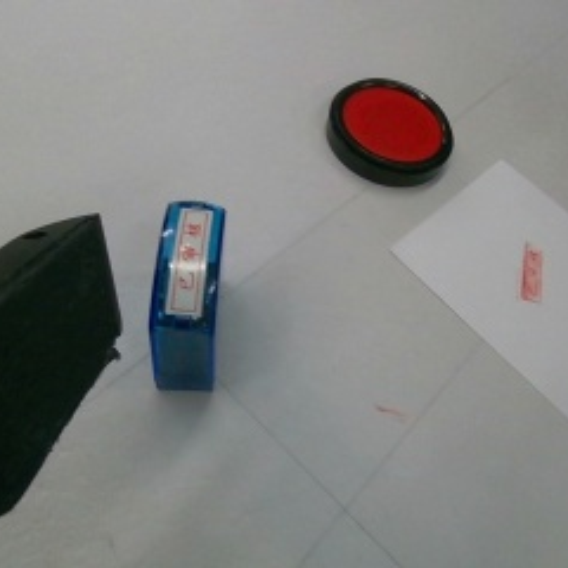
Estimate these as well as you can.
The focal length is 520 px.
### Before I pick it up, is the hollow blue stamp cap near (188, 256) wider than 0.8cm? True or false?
True.

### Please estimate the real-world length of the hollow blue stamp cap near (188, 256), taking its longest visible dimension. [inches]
Around 2.6in, longest side.

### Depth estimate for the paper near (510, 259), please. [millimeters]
About 261mm from the camera.

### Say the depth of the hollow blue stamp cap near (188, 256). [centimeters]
Approximately 15.7cm.

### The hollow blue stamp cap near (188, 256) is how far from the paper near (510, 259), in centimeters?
The distance is about 17.0cm.

